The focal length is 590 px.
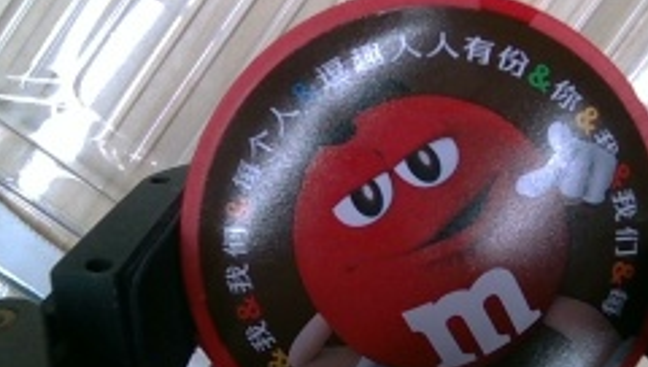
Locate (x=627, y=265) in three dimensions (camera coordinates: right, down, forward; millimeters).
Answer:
(39, 11, 72)

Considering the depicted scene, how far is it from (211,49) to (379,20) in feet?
0.298

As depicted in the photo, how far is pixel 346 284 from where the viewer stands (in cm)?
7.4

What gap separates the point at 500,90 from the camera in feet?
0.230

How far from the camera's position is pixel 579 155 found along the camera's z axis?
7.1 cm

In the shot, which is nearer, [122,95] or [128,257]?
[128,257]

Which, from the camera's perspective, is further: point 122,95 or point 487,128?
point 122,95

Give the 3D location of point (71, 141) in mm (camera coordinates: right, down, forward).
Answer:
(-64, -11, 156)

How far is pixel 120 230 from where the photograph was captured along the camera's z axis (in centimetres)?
8.0

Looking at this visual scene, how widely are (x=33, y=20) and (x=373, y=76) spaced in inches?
4.68

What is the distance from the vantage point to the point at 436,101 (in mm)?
71

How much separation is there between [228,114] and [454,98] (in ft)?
0.092

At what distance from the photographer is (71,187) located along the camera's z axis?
0.156 m

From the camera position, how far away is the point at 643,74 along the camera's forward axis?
149 mm

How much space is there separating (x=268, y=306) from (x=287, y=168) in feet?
0.059

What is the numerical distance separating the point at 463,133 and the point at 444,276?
18 millimetres

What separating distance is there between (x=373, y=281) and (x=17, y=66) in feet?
0.410

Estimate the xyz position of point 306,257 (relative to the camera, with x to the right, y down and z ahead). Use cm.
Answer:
(-0.2, 0.9, 7.4)

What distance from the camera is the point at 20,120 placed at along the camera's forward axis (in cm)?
15.7

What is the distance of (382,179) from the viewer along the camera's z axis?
72 mm
